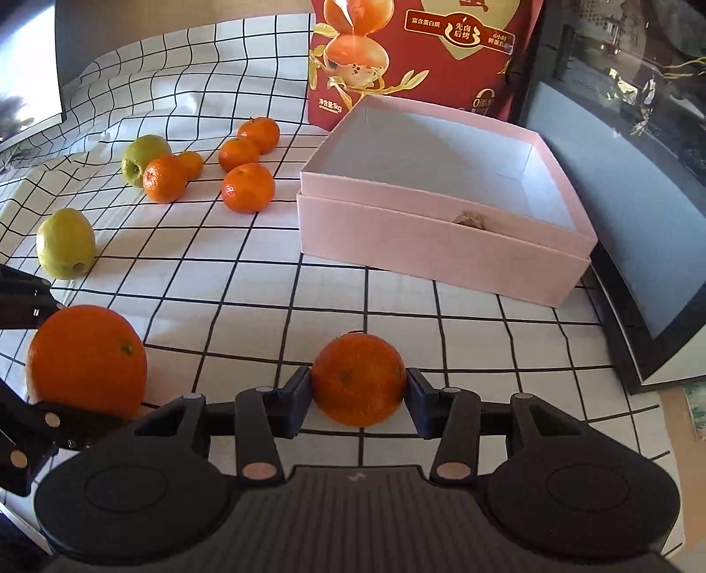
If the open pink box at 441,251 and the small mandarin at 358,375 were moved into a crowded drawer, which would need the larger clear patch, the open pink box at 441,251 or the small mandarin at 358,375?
the open pink box
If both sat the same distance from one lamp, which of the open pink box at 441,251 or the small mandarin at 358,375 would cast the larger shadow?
the open pink box
